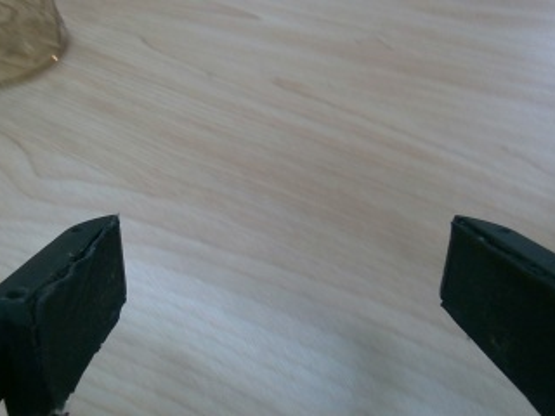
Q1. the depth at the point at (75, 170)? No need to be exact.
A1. The point at (75, 170) sits about 168 mm away.

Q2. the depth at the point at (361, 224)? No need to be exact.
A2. The point at (361, 224) sits about 161 mm away.

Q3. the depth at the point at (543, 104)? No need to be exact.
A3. The point at (543, 104) sits about 207 mm away.

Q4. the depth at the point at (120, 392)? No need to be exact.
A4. The point at (120, 392) sits about 120 mm away.

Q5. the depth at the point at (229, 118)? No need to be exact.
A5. The point at (229, 118) sits about 191 mm away.

